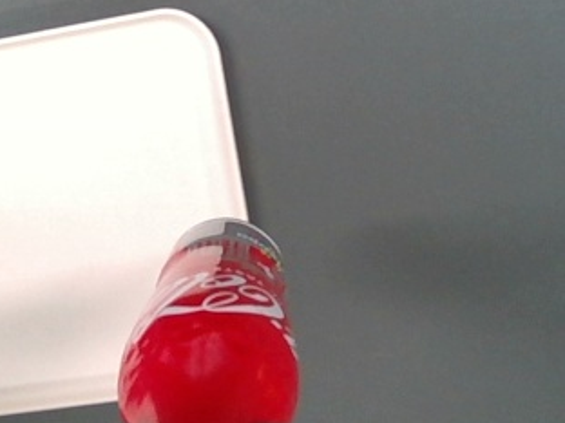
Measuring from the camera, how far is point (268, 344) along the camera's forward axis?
0.20 m

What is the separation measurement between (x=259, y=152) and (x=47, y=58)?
15.7 centimetres

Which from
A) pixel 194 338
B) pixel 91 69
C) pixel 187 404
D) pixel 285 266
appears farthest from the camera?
pixel 285 266

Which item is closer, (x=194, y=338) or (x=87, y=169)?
(x=194, y=338)

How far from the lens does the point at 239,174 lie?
1.575 ft

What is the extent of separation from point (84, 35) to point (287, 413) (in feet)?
1.14

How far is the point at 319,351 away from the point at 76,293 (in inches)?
7.12

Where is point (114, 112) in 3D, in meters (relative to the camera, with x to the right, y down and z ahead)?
(-0.115, -0.067, 0.471)

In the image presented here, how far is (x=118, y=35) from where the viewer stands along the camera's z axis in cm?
46.1

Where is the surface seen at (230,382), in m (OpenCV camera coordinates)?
(-0.013, 0.044, 0.178)

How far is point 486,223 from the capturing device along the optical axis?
1.613 feet

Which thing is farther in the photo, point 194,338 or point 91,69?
point 91,69

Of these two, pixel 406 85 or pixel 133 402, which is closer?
pixel 133 402

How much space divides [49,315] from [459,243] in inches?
11.70

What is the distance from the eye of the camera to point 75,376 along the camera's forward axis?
1.668 feet

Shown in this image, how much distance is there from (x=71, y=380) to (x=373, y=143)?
28.0cm

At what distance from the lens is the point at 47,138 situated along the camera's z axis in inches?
18.63

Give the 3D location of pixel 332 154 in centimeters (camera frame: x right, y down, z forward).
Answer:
(3.3, -3.9, 48.0)

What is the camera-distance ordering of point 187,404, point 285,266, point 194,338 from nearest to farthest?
1. point 187,404
2. point 194,338
3. point 285,266

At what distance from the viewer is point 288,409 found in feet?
0.63

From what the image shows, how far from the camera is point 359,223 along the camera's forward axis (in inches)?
19.30

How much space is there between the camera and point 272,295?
0.767 feet

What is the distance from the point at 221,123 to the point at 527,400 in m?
0.30
